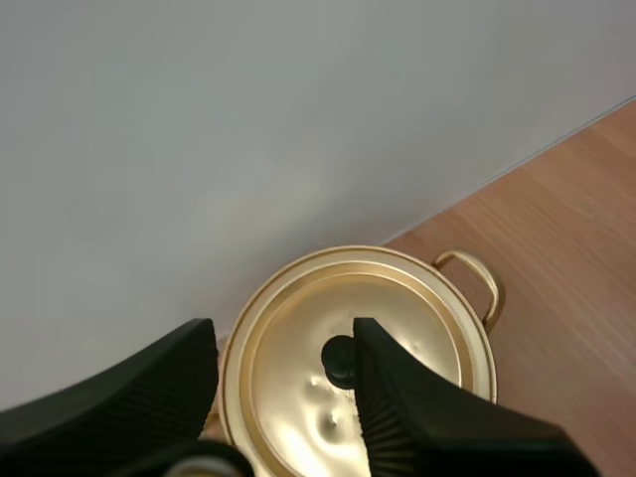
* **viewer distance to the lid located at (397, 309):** 25.0 cm.
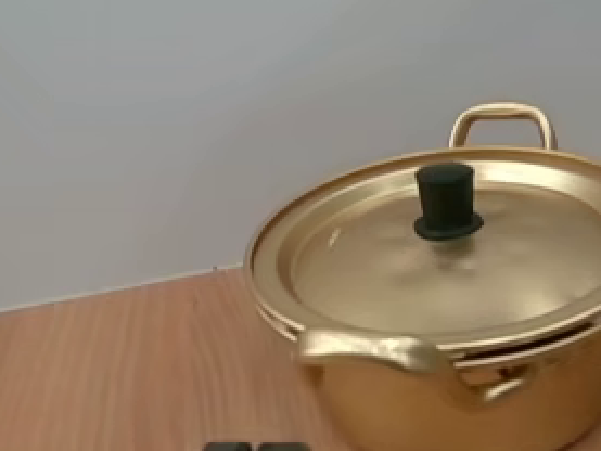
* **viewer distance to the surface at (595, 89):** 48.6 cm.
